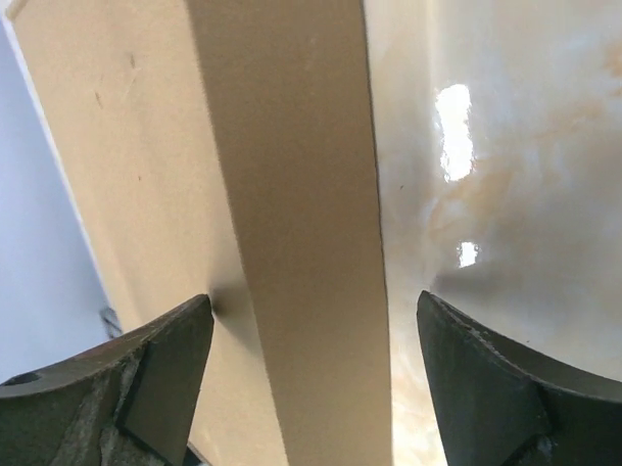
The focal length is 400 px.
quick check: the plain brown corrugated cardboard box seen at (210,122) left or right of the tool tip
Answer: left
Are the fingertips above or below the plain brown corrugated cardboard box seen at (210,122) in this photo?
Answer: below
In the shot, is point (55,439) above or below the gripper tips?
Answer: below
